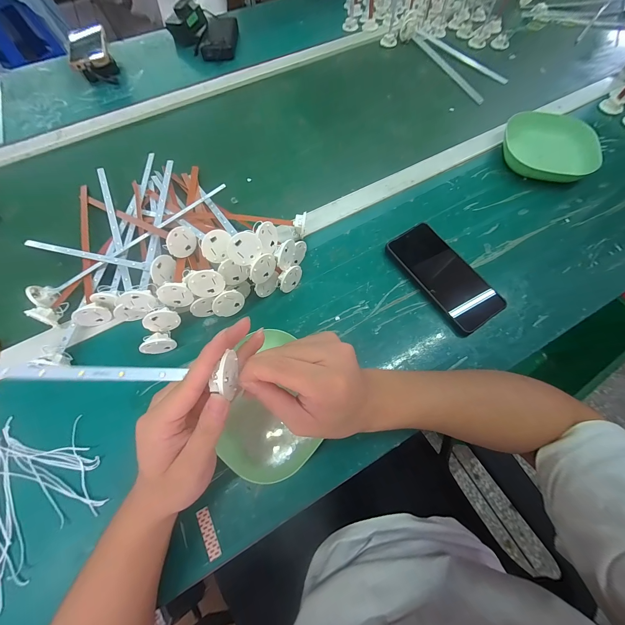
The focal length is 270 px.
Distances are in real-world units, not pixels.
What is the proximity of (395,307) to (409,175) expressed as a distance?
10.00 inches

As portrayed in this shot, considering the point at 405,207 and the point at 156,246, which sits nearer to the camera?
the point at 156,246

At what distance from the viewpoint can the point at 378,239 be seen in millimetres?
406

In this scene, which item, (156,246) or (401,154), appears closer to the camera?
(156,246)

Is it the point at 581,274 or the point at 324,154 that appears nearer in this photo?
the point at 581,274

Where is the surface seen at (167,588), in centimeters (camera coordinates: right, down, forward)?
(-13.3, 25.3, 24.6)

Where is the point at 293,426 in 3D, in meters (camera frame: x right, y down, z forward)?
(-0.015, 0.088, 0.207)

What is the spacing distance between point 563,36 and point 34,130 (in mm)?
1249

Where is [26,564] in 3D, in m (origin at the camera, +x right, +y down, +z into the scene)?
(-0.282, 0.249, 0.265)

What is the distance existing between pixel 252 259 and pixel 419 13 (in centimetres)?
88.9

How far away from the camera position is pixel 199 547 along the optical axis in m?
0.27

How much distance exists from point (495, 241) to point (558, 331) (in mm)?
149

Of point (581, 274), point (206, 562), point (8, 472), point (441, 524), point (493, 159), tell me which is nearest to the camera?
point (206, 562)

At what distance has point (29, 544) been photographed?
0.27m

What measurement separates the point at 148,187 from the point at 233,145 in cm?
17.9

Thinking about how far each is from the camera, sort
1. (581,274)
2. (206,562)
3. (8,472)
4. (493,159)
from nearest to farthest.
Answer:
(206,562), (8,472), (581,274), (493,159)

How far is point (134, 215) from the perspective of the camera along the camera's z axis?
411mm

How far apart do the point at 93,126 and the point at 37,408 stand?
543 millimetres

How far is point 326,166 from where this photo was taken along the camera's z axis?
47.9cm

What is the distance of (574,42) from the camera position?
2.157 feet

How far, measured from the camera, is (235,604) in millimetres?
415

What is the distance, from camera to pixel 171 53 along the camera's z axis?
66.7cm

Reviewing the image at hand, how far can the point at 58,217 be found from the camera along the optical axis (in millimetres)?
450
